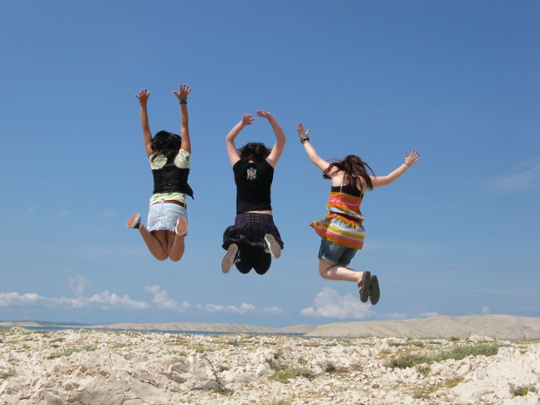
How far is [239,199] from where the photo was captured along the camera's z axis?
11.2m

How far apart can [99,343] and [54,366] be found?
4.05 metres

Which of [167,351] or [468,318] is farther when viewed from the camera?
[468,318]

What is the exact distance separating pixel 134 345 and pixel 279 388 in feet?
15.9

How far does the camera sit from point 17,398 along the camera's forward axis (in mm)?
8594

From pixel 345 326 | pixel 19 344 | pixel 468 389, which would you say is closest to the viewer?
pixel 468 389

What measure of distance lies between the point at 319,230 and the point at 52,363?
197 inches

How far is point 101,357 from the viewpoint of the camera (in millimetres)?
9333

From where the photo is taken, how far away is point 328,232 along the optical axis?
415 inches

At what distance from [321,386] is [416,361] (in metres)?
2.28

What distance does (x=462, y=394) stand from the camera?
8307 millimetres

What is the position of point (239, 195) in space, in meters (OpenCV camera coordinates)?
(-0.59, -0.13, 11.24)

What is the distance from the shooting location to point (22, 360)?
10.8 metres

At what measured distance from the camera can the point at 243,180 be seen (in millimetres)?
11161

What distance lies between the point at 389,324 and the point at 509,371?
24.2m

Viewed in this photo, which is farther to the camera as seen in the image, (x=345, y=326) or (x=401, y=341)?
(x=345, y=326)

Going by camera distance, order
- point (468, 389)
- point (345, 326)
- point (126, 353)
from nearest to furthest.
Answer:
point (468, 389) → point (126, 353) → point (345, 326)

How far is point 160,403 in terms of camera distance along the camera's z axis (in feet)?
28.5

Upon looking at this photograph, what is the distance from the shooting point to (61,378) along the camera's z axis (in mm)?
8894

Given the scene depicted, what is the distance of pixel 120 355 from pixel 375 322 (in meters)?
24.9

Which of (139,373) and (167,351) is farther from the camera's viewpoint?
(167,351)

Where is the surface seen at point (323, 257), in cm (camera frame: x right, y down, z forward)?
(97, 99, 1068)

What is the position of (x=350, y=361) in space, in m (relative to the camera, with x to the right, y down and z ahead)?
(1.44, 2.87, 10.54)
